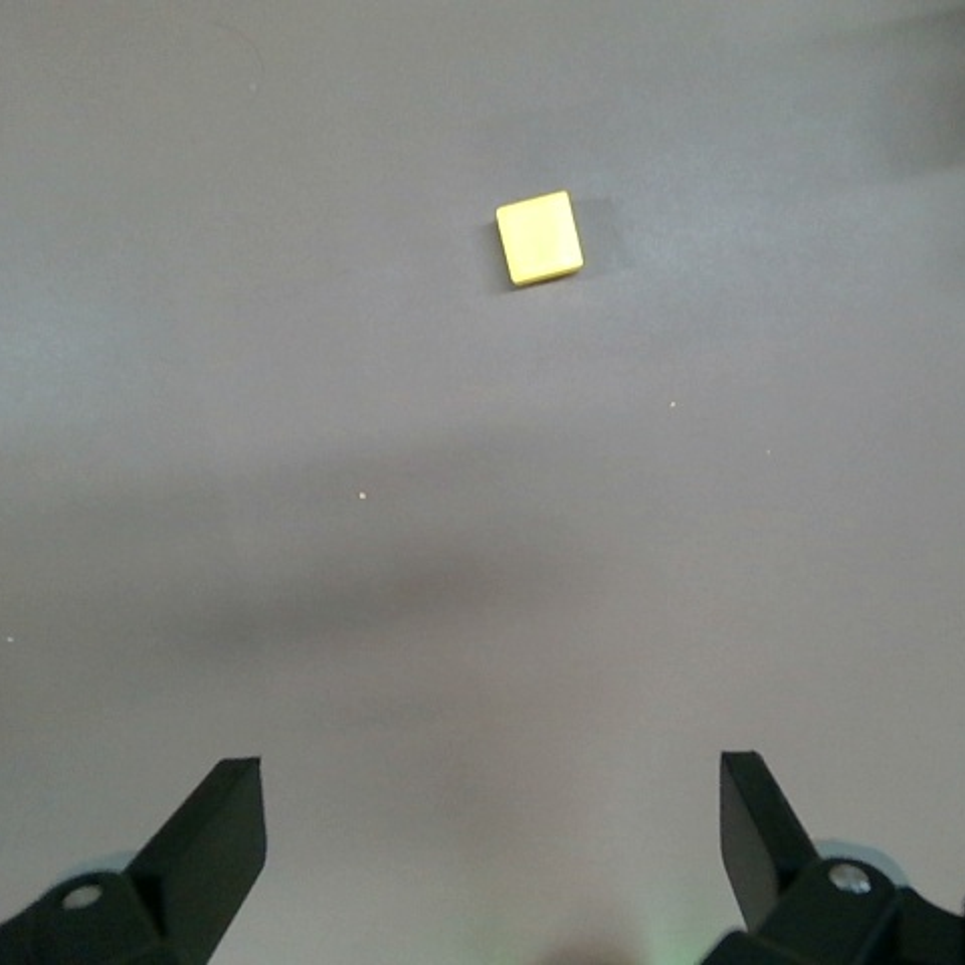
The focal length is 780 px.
How far left or right should I steer the arm to line up with the block at (x=539, y=238)? Tell me briefly.
About 1.2 cm right, I think.
Along the gripper's pointing direction, would the block at (x=539, y=238) lie beyond a 16 cm advance?
yes
Give the up/down error between the gripper's forward axis and the block at (x=539, y=238), measured in the wrist camera view. Tell me briefly.
18.2 cm up in the tool frame.
